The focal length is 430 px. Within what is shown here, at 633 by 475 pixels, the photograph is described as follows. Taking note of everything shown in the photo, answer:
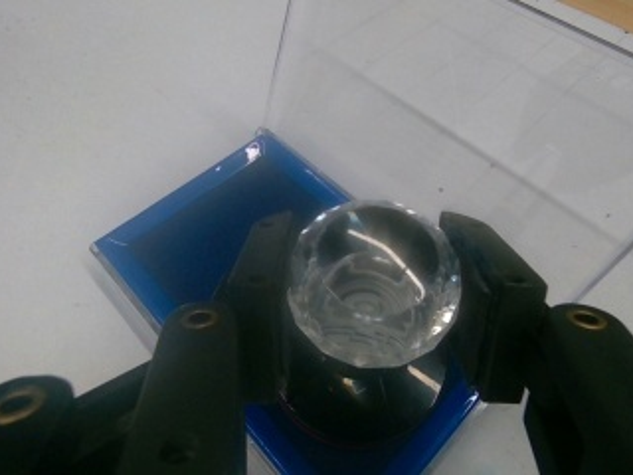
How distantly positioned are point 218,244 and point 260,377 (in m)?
0.090

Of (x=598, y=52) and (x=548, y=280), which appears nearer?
(x=598, y=52)

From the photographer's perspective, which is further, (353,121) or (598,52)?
(353,121)

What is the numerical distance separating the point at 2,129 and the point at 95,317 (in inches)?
4.84

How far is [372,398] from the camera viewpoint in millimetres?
98

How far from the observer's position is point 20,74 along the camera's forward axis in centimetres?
23.9

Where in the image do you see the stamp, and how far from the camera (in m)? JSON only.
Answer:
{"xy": [374, 282], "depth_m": 0.086}

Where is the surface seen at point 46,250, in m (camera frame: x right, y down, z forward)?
(-0.110, 0.005, 0.178)

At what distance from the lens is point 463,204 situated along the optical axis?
0.188 metres

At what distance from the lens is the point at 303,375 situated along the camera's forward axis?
0.099m

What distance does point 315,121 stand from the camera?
0.217 m

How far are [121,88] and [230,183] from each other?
10.5 centimetres

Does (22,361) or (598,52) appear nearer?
(598,52)

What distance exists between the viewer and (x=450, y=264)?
3.38 inches

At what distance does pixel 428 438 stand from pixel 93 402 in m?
0.090

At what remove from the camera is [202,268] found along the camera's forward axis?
0.157 metres

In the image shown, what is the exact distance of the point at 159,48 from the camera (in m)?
0.251

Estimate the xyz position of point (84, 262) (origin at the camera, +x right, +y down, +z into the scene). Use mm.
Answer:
(-93, 10, 175)
